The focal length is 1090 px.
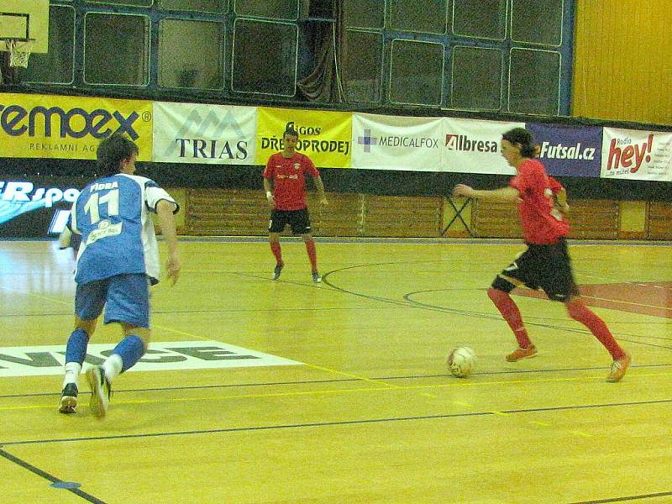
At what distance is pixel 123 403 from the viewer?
6551mm

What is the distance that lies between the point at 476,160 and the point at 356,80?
3478 mm

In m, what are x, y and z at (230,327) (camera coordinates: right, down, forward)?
(-0.98, 0.70, 10.18)

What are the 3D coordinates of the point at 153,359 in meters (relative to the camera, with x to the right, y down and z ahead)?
(-1.37, 0.80, 8.20)

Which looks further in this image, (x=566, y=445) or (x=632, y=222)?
(x=632, y=222)

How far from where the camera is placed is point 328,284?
1462 centimetres

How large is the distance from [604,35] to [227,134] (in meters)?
11.1

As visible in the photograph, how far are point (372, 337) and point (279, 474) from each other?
4.91 m

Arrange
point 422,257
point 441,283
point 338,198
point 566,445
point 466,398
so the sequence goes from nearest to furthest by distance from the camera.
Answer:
1. point 566,445
2. point 466,398
3. point 441,283
4. point 422,257
5. point 338,198

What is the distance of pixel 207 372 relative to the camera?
775cm

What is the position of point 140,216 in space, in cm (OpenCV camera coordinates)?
(-112, -20, 623)

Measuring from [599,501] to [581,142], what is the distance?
77.4 ft

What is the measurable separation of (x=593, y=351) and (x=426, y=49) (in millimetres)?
18209

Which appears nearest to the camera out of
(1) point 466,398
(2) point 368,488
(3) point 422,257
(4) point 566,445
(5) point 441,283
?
(2) point 368,488

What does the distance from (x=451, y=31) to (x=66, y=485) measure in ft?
77.3

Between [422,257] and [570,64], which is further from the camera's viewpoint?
[570,64]

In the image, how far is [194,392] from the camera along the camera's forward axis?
699cm

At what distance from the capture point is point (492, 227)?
89.9ft

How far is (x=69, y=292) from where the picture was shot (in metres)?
12.7

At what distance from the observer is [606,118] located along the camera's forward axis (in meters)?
28.5

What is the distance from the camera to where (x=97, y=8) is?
2295 centimetres

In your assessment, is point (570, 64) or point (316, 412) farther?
point (570, 64)

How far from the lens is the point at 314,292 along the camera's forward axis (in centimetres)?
1351
